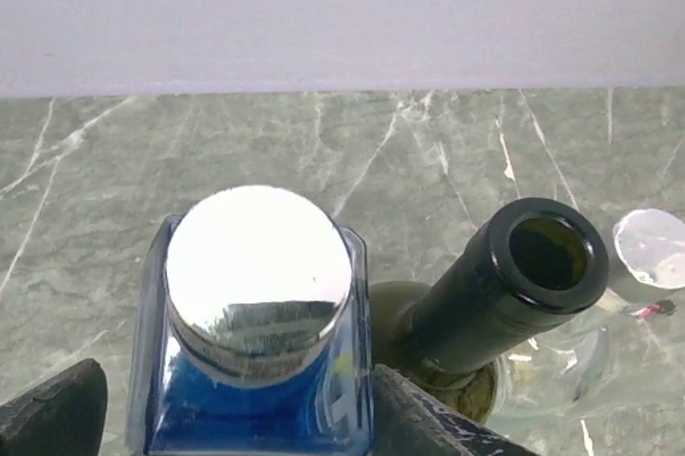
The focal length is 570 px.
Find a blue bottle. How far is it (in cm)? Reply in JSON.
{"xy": [249, 412], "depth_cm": 12.5}
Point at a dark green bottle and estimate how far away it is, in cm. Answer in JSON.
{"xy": [522, 280], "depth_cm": 12.7}
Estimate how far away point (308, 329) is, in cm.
9.9
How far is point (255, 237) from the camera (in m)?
0.102
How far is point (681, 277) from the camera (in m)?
0.198
